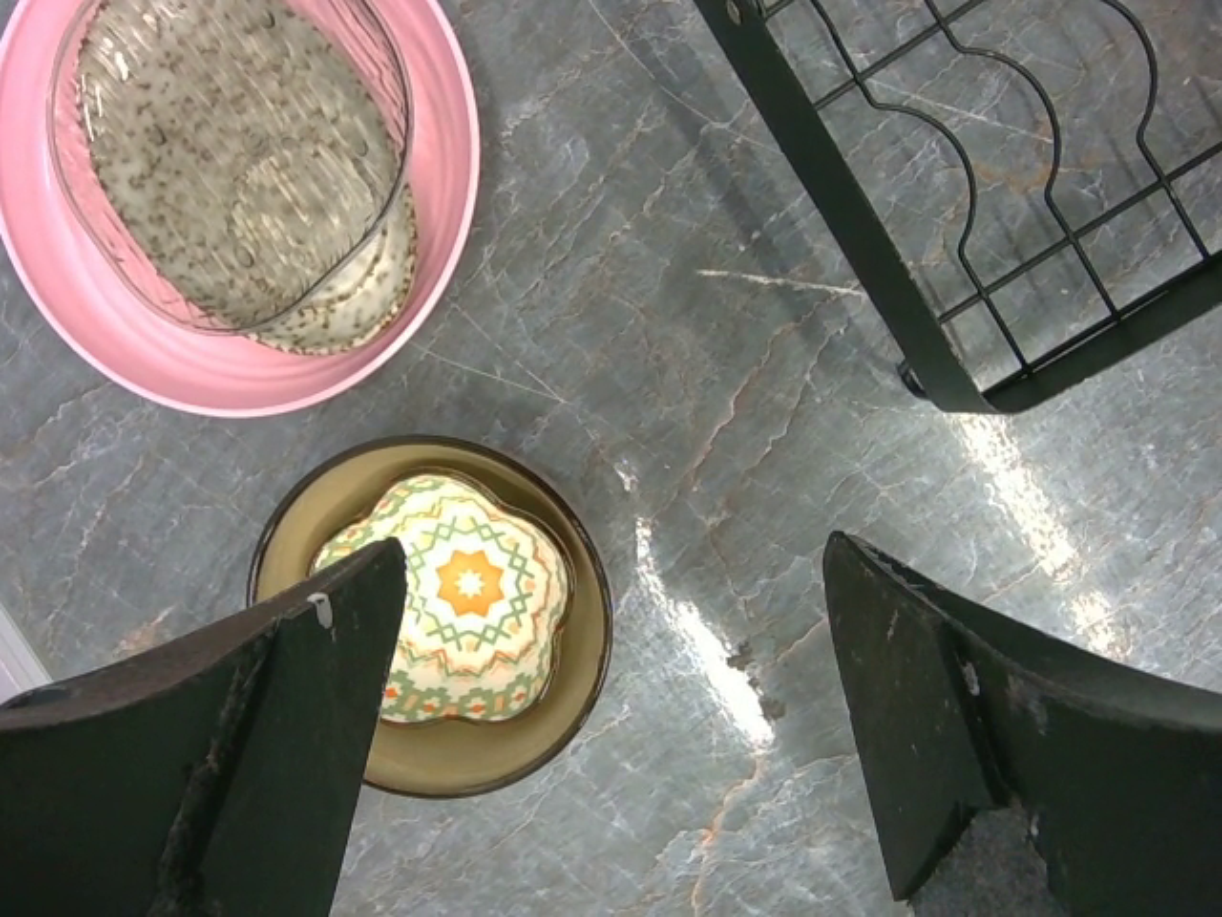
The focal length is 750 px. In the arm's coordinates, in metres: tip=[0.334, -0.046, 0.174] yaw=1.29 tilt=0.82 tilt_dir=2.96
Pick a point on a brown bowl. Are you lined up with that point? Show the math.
Brown bowl: pixel (443, 759)
Spot straight below the gripper: (664, 481)
Offset right in the picture ≈ -0.077 m
Offset up in the picture ≈ -0.096 m
Picture right, in the arm's axes = (cos(yaw), sin(yaw)) = (cos(1.29), sin(1.29)) = (0.277, 0.961)
Picture up, in the arm's axes = (-sin(yaw), cos(yaw)) = (-0.961, 0.277)
Move = offset right × picture right + offset up × picture up = -0.077 × (0.277, 0.961) + (-0.096) × (-0.961, 0.277) = (0.071, -0.101) m
Goal = tip + move = (0.334, -0.046) + (0.071, -0.101) = (0.405, -0.147) m
Length of the move = √(0.071² + (-0.101)²) = 0.123 m
Lined up (within 0.02 m)? 0.123 ≥ 0.02, so no
